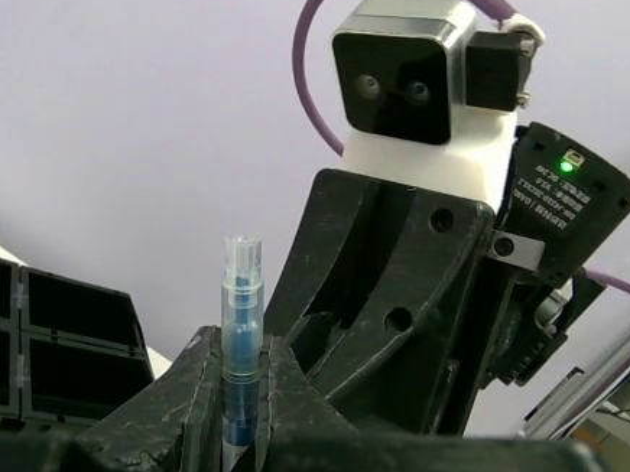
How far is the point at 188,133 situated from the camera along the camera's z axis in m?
0.75

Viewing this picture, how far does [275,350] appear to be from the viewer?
12.7cm

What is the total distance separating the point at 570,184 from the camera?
0.24 metres

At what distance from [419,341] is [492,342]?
0.096ft

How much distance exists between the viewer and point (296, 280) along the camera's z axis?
0.590ft

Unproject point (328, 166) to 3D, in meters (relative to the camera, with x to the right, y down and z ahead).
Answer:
(0.016, -0.088, 0.742)

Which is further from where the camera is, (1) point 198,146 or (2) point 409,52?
(1) point 198,146

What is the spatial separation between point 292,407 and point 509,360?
0.24 m

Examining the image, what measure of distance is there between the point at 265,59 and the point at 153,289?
35.4 cm

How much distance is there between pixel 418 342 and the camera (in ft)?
0.58

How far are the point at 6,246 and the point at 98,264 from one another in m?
0.15

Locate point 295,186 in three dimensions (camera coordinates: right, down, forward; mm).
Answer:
(-27, -63, 753)

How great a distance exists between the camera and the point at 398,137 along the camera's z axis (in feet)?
0.68

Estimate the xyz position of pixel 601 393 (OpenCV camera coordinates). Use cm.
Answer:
(35.4, 19.6, 71.7)

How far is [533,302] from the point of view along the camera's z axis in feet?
0.95

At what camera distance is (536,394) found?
2.561ft

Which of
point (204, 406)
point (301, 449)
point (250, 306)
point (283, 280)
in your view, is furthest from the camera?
point (283, 280)

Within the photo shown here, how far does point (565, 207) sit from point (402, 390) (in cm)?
11.4

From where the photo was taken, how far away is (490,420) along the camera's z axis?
0.80 metres

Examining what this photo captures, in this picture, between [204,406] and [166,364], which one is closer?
[204,406]

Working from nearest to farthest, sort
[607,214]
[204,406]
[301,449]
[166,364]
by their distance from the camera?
[301,449]
[204,406]
[607,214]
[166,364]

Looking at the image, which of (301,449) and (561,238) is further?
(561,238)

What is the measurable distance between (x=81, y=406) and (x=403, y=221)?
0.55 metres
